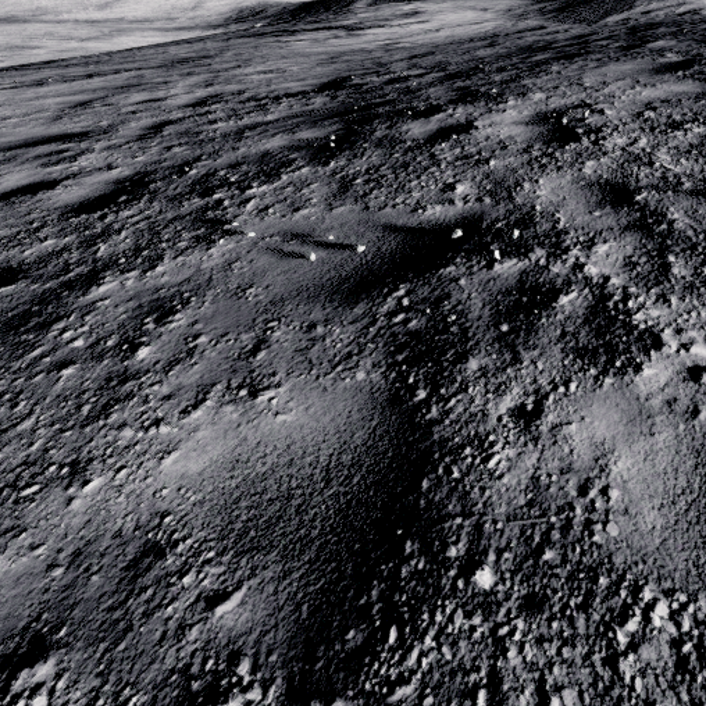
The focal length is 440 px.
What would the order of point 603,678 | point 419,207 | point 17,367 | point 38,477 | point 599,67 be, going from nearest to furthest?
1. point 603,678
2. point 38,477
3. point 17,367
4. point 419,207
5. point 599,67

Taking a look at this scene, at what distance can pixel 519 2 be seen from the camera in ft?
80.2

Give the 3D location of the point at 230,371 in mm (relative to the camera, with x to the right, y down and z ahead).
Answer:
(-542, 84, 2031)

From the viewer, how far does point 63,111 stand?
7.36 meters

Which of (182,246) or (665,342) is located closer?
(665,342)

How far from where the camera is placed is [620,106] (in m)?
4.36

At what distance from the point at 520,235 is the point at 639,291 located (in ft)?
2.56

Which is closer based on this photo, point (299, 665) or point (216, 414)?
point (299, 665)

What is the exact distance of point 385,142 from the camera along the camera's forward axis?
4.33 meters

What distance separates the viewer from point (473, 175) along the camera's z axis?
11.1ft

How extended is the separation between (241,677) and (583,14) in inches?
814

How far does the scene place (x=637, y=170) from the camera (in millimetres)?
3094

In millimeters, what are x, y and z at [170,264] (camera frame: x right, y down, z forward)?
(-1163, -568, 2953)

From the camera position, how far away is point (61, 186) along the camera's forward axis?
14.8 ft

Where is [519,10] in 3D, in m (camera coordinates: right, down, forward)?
(7.59, -15.55, 19.69)

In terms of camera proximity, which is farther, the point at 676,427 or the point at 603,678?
the point at 676,427

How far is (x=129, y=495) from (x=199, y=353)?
0.75 meters

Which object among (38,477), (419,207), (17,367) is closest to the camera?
(38,477)

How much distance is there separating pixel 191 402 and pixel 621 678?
66.5 inches

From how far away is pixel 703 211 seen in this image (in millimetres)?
2532

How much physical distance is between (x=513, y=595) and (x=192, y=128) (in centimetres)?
650

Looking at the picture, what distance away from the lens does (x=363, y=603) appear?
3.99 feet

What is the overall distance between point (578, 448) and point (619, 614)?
1.70 ft
